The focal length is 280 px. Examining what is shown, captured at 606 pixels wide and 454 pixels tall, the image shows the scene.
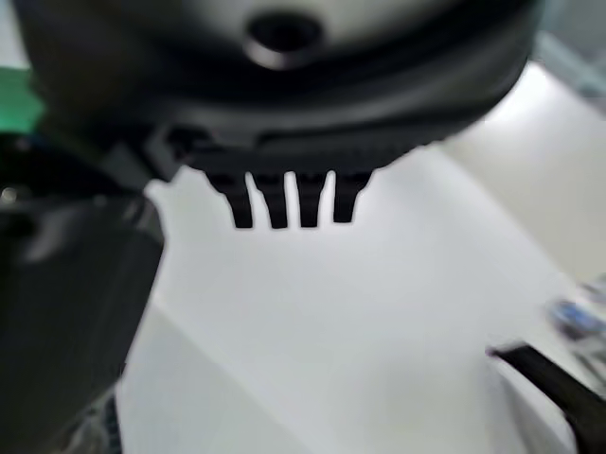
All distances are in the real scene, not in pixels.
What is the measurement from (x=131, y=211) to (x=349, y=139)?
51 mm

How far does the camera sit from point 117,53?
0.043m

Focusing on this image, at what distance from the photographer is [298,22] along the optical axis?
4.2 centimetres

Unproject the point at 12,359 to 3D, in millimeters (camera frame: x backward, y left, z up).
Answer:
(-63, 65, -28)

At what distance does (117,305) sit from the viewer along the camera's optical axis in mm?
72

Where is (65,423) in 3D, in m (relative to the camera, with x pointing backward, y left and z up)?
(-0.085, 0.071, -0.056)

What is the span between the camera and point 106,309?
70 mm

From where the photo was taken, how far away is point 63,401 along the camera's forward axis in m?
0.080

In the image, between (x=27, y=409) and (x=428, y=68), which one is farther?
(x=27, y=409)

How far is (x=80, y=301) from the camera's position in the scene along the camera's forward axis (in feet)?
0.214

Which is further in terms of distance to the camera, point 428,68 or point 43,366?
point 43,366

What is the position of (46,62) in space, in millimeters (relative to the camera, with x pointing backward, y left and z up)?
(-45, 41, 28)

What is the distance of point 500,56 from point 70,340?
0.368 feet

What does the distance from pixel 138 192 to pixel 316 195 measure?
0.060 m

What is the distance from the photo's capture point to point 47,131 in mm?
54

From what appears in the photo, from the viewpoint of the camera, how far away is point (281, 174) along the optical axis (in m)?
0.083

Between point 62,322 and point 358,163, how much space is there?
8.2 cm

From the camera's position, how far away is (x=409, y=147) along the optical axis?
0.062 meters

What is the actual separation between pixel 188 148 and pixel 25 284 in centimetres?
4.5

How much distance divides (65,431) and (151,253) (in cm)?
6.8
